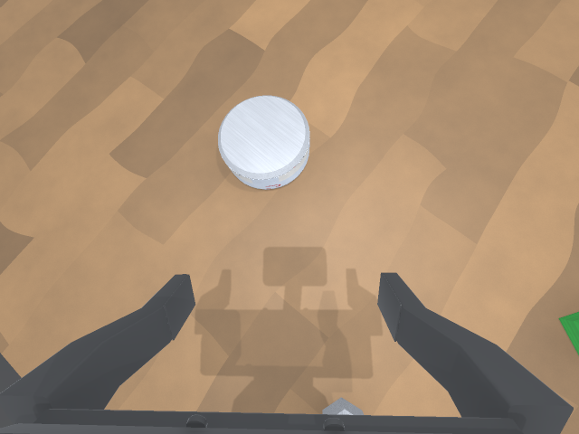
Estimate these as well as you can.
### Please compare the can at [265, 141] and pixel [108, 70] and say which is nearer to the camera.
the can at [265, 141]

### What's the camera's distance to pixel [225, 253]?
224 mm

### How far from pixel [298, 140] is the can at [265, 141]?
29 mm

### Tell me the distance from the camera to pixel [313, 97].
254 mm

